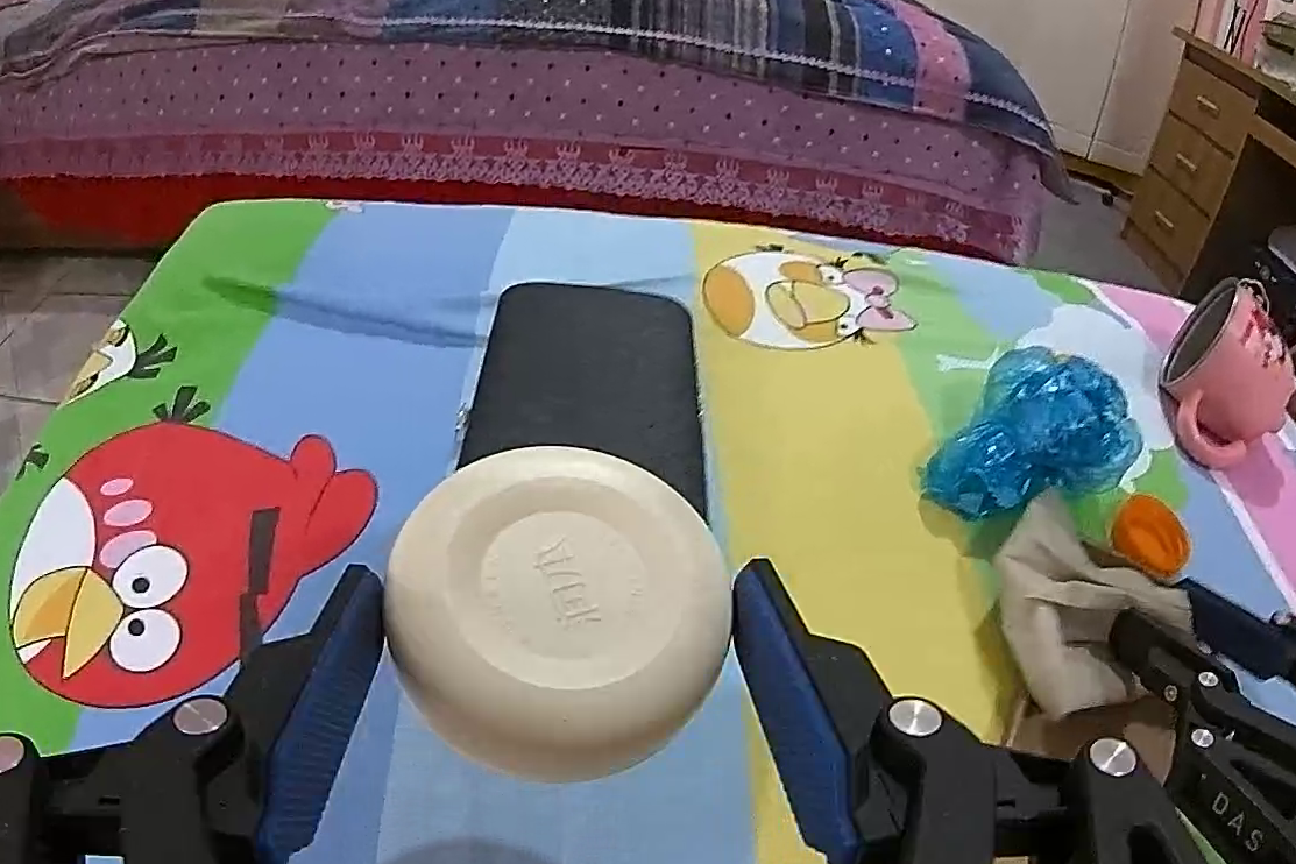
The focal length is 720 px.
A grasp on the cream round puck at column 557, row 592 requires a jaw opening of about 5.4 centimeters.
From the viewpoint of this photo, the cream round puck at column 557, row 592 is 10.8 centimeters away.
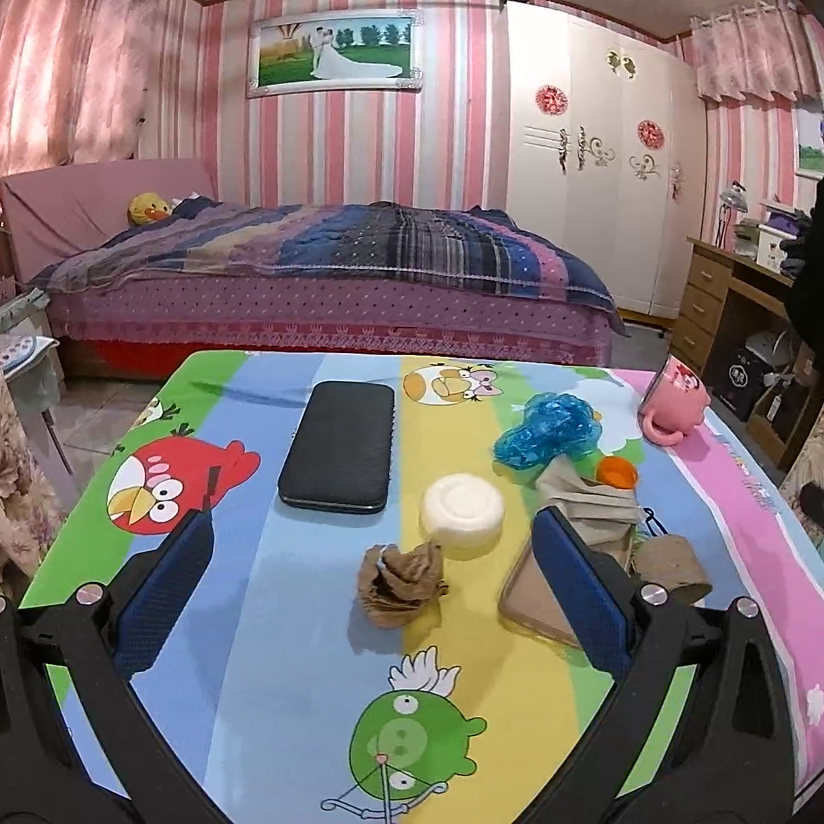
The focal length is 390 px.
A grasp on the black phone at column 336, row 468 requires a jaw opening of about 7.9 centimeters.
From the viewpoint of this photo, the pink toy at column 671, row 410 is 32.8 centimeters away.
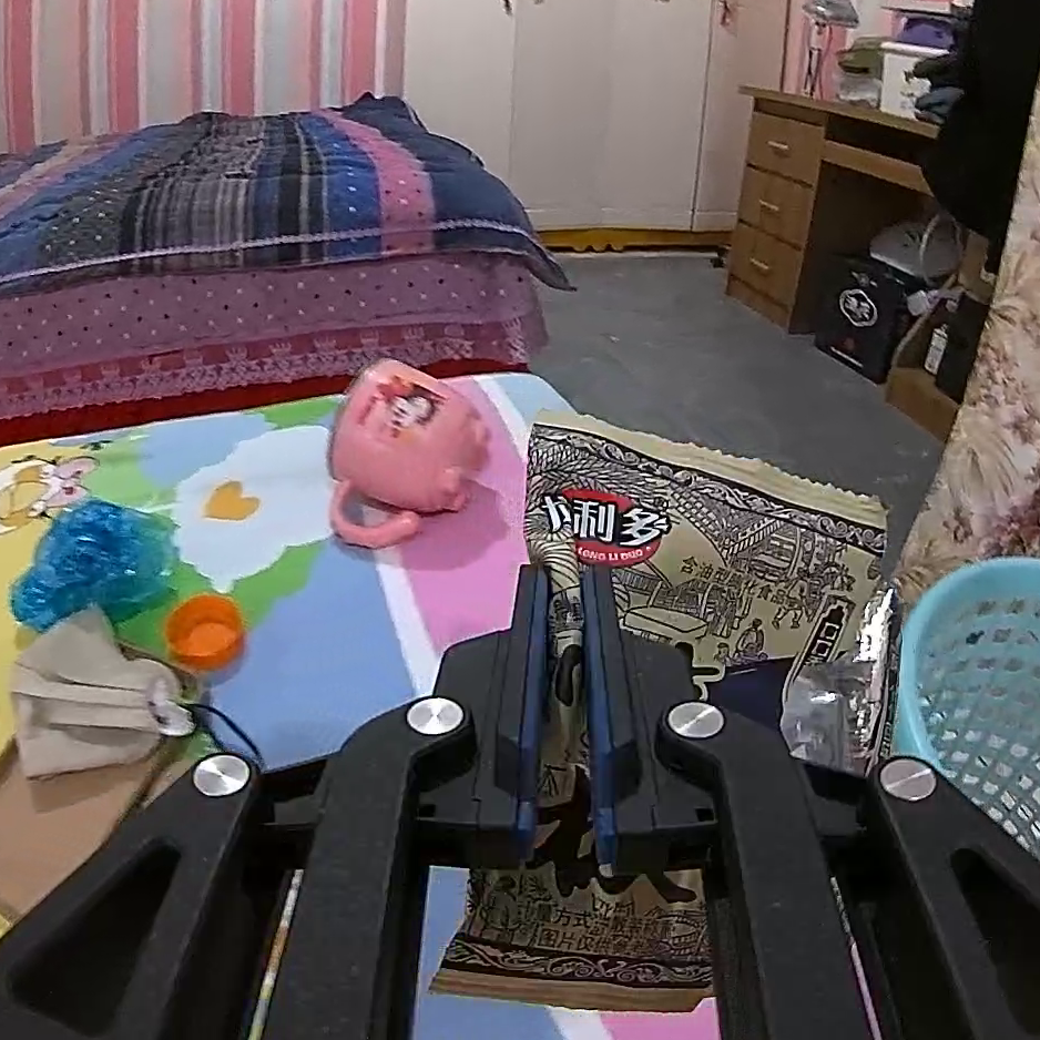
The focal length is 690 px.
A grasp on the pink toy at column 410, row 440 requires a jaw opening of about 8.0 centimeters.
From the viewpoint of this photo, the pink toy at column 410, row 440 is 35.0 centimeters away.
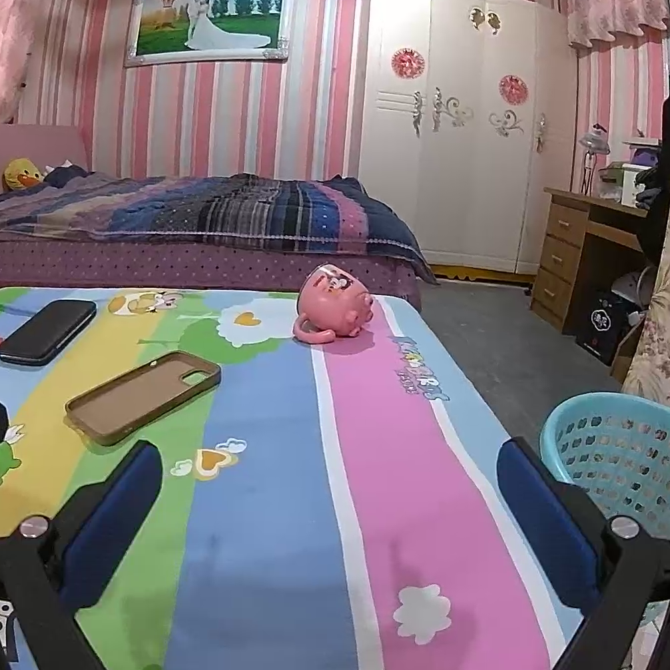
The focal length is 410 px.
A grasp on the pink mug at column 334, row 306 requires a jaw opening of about 8.3 centimeters.
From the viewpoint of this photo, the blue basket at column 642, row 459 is 35.1 centimeters away.
